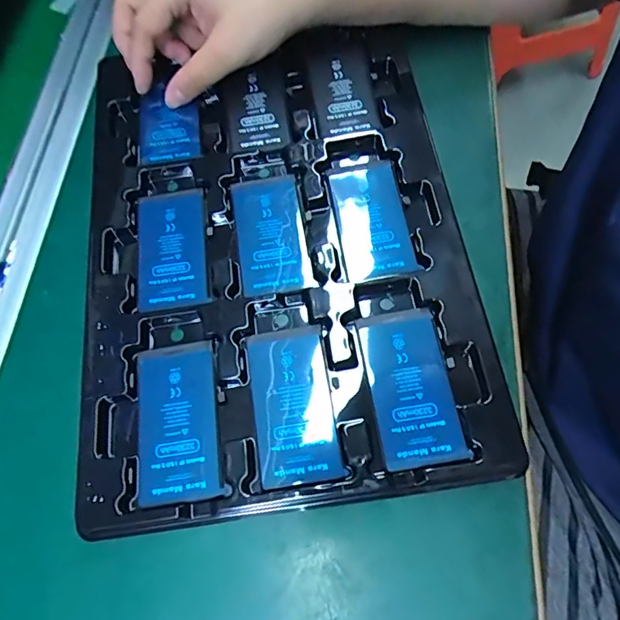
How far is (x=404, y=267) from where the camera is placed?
29.2cm

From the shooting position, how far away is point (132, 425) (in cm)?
27.0

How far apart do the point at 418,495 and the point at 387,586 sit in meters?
0.044

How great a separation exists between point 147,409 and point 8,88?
33.3cm

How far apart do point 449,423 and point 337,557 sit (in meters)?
0.088

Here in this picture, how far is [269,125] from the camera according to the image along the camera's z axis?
0.342 m

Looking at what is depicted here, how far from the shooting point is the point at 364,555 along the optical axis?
0.790ft

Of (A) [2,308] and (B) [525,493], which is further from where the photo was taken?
(A) [2,308]

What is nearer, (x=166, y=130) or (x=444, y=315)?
(x=444, y=315)

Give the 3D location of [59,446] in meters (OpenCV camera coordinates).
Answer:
(-0.139, 0.076, 0.272)

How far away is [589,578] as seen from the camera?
0.310m

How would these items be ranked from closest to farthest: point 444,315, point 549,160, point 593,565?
point 444,315 → point 593,565 → point 549,160

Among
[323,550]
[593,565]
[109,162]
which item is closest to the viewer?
[323,550]

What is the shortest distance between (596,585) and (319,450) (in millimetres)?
209

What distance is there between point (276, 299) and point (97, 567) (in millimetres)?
167

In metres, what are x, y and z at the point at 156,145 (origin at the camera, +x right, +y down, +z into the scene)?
(-0.107, -0.115, 0.342)

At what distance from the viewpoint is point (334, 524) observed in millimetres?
245

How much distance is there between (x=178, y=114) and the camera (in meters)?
0.357

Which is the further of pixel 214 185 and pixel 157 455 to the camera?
pixel 214 185

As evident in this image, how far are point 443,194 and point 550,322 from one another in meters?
0.103

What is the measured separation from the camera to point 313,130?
33.6 cm

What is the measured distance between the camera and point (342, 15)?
34.4 centimetres

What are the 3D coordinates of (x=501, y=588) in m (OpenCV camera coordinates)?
(0.090, 0.131, 0.230)
